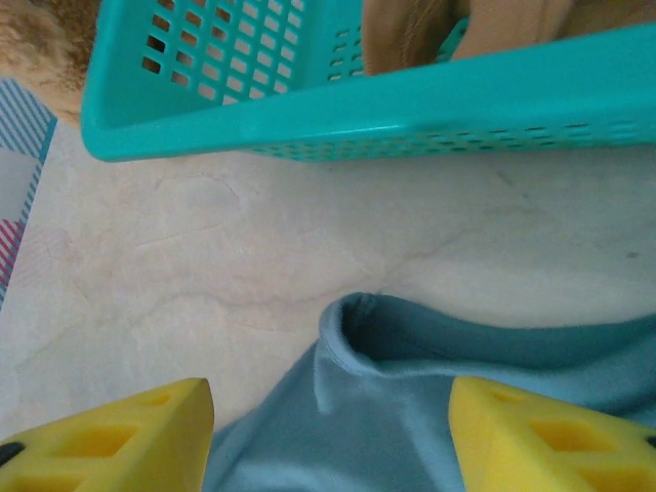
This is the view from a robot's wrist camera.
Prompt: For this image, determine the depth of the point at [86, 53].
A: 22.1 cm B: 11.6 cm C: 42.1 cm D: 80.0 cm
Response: A: 22.1 cm

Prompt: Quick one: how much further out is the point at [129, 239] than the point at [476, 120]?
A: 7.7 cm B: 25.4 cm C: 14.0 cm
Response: B: 25.4 cm

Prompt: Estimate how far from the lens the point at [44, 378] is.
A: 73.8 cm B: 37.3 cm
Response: B: 37.3 cm

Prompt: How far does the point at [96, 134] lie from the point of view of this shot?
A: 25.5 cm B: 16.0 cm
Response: B: 16.0 cm

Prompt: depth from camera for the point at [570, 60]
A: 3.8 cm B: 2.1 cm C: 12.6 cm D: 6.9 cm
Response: D: 6.9 cm

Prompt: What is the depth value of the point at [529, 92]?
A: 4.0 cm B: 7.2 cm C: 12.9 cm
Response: B: 7.2 cm

